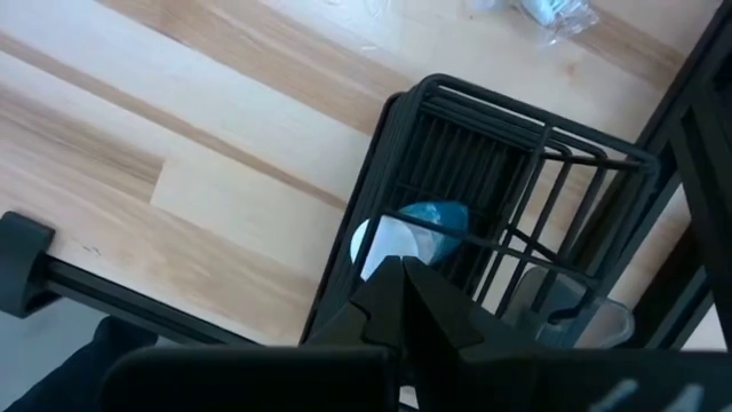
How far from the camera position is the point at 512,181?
19.7 cm

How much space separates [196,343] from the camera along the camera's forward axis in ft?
0.741

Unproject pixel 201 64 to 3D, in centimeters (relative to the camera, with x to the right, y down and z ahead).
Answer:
(-8.6, -7.4, 19.2)

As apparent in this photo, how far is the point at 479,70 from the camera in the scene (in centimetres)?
19.4

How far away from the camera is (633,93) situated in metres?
0.197

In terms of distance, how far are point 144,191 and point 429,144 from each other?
15.9 centimetres

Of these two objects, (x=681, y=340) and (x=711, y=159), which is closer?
(x=711, y=159)

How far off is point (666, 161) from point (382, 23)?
160mm

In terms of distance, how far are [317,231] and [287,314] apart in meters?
0.055

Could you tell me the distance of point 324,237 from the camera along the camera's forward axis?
21.3cm

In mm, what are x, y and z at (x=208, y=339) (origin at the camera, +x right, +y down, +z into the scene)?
(-96, 80, 225)

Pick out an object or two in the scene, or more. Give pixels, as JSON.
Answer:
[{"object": "black wire toothbrushing station", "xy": [492, 196]}]

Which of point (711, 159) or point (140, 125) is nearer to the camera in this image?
point (711, 159)

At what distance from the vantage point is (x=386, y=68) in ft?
0.635

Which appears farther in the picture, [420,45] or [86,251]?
[86,251]

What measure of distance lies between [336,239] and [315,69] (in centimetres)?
9.3

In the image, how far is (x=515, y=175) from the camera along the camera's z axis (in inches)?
7.69

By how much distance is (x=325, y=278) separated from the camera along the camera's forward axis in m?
0.215
